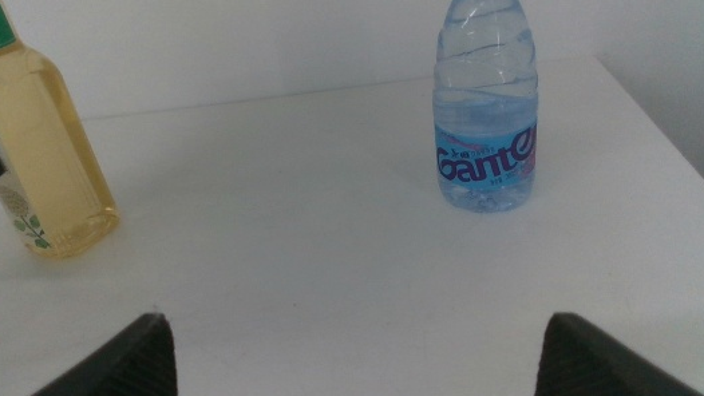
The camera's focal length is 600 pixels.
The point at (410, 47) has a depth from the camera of 605 millimeters.
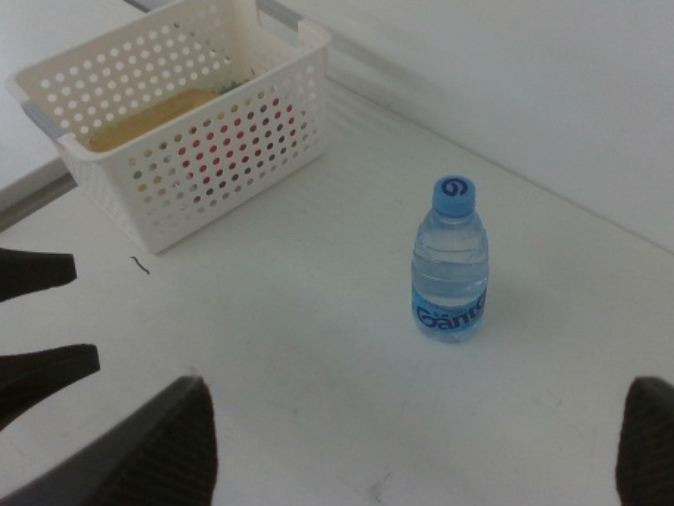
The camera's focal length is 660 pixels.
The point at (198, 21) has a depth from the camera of 751 millimeters.
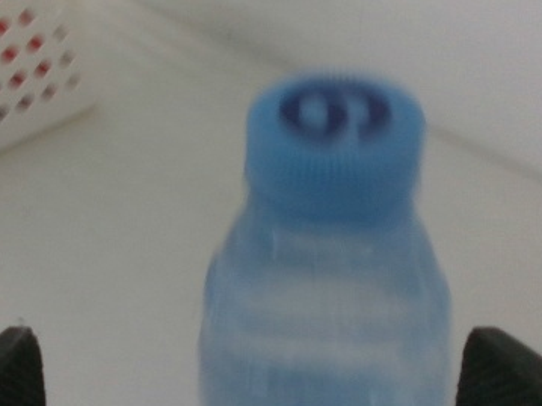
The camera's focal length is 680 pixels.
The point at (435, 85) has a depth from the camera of 359 millimeters.
